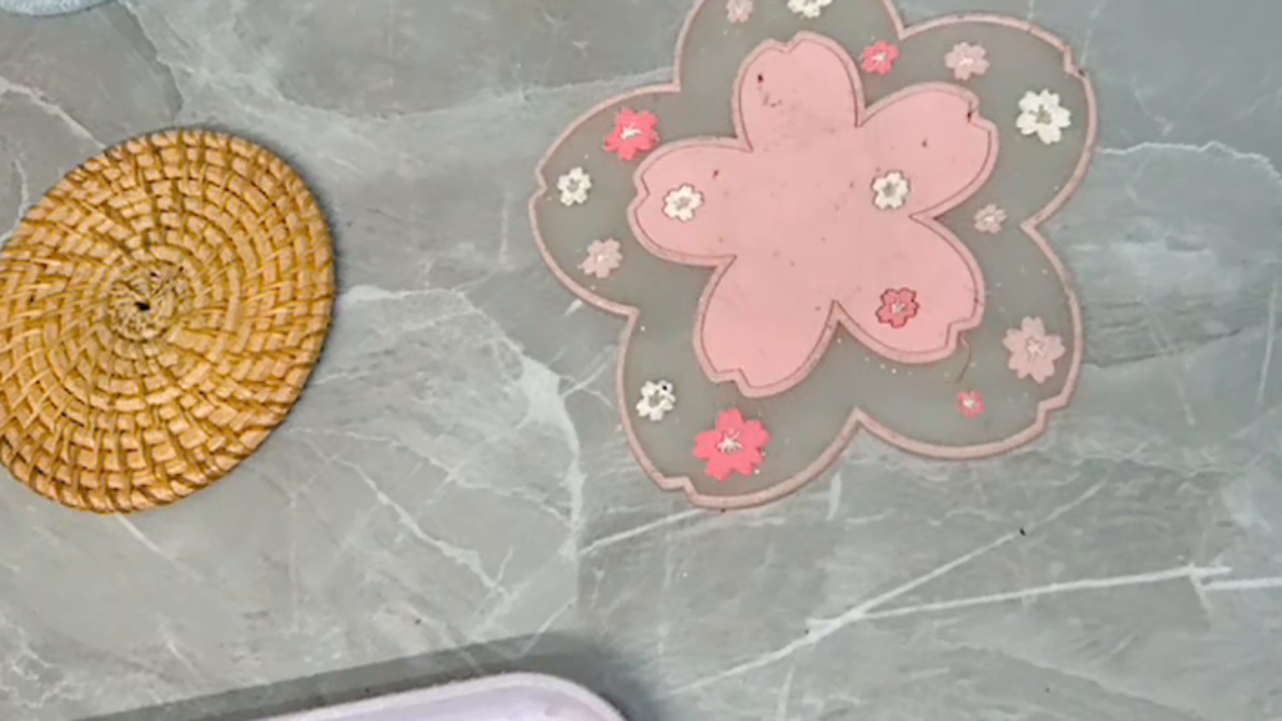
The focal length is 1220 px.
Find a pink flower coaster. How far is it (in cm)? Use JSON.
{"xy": [805, 202], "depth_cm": 33.2}
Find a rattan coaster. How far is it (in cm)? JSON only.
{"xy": [164, 278], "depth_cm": 34.5}
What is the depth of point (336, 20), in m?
0.38
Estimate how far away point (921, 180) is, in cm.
32.9
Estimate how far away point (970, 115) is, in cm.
33.3
